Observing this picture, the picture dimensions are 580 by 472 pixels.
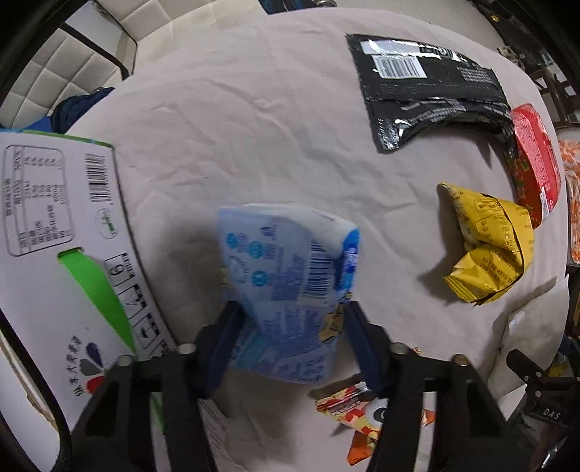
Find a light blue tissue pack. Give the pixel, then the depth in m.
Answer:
(286, 276), 0.093 m

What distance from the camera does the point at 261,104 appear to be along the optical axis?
105 mm

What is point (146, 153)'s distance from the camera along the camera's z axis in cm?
11.2

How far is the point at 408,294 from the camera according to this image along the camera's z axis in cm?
12.4

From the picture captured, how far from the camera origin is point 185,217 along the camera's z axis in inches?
4.72

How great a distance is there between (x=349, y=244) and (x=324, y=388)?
11.6 cm

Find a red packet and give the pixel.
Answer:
[536, 163]

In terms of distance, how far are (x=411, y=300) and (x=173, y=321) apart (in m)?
0.159

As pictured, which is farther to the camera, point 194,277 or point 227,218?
point 194,277

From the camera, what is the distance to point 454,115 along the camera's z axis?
93mm

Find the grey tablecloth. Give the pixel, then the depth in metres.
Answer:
(235, 127), 0.108 metres

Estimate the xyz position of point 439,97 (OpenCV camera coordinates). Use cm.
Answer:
(9.3, -9.3, 9.2)

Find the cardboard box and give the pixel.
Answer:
(61, 236)

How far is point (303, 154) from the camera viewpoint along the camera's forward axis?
11.1 centimetres

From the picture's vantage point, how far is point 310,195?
0.379 ft

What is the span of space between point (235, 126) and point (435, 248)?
0.453 ft

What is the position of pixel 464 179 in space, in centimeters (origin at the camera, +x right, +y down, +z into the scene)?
(11.3, -4.4, 10.7)

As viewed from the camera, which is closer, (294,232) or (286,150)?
(294,232)

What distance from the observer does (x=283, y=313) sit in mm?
99

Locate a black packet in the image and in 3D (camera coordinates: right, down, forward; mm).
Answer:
(431, 90), at (90, -99, 94)

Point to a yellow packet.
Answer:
(489,254)

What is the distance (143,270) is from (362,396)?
17.7 cm
